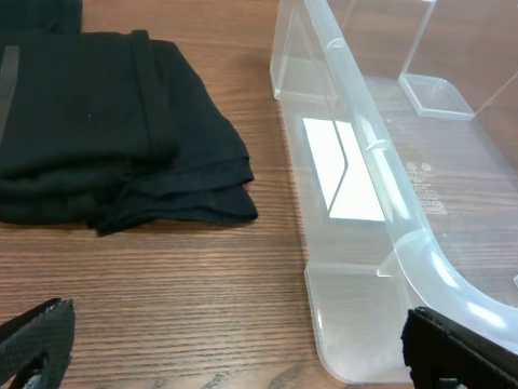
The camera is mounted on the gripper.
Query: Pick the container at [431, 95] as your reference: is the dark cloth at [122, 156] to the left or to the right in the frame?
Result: Left
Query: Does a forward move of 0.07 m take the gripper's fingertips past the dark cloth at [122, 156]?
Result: Nope
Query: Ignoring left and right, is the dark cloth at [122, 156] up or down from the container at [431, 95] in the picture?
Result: Down
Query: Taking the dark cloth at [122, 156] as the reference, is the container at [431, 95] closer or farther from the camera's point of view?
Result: Farther
